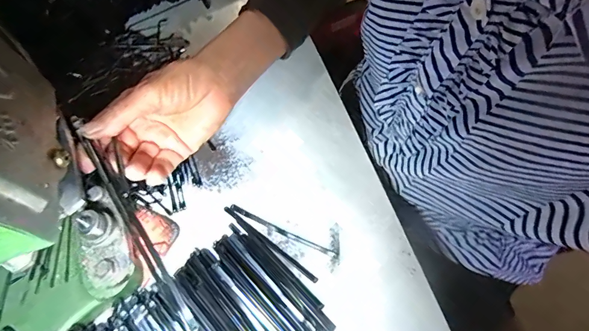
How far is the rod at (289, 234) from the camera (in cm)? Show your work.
Endpoints: (229, 208), (339, 254)
Actual size ≈ 10.2 cm
Size in pixels = √((339 - 229)² + (254 - 208)²) = 119 px
Focal length ≈ 370 px
Depth = focal length · actual size / size in pixels = 370 · 10.2 / 119 = 31.7 cm
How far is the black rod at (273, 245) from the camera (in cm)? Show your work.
Endpoints: (224, 208), (315, 282)
Actual size ≈ 9.9 cm
Size in pixels = √((315 - 224)² + (282 - 208)²) = 117 px
Depth = focal length · actual size / size in pixels = 370 · 9.9 / 117 = 31.3 cm
